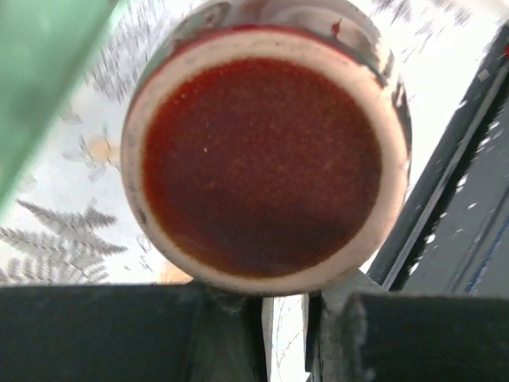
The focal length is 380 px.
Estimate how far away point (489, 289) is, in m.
0.320
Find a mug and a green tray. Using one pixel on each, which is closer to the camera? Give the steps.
Mug: pixel (267, 136), depth ≈ 5.8 cm
Green tray: pixel (0, 65), depth ≈ 18.8 cm
Compare the depths: 5.8 < 18.8
Closer: mug
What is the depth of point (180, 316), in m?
0.033
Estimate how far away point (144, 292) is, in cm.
3.4
